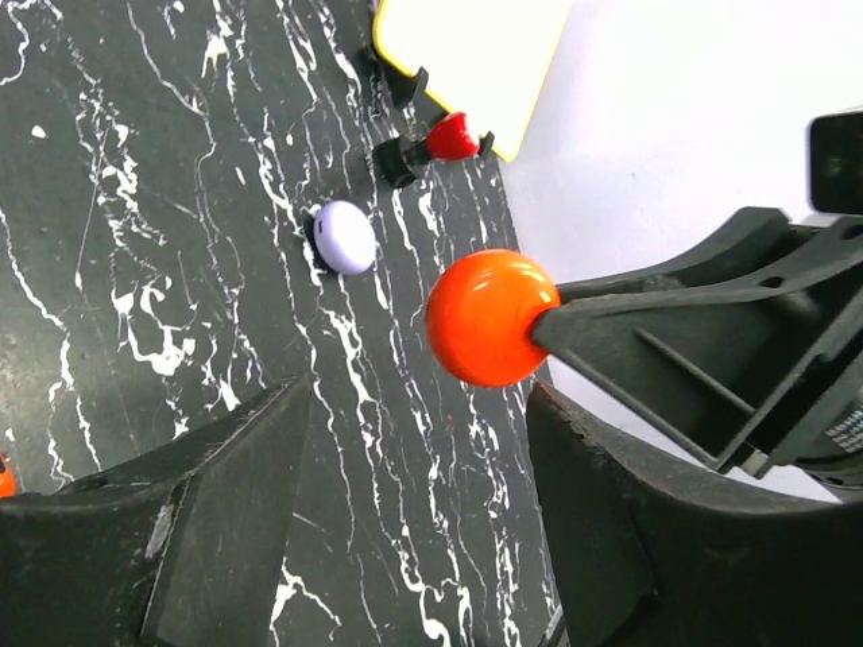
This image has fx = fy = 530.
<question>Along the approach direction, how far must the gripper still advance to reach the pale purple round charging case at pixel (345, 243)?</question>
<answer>approximately 176 mm</answer>
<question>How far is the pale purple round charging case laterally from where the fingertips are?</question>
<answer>left 48 mm</answer>
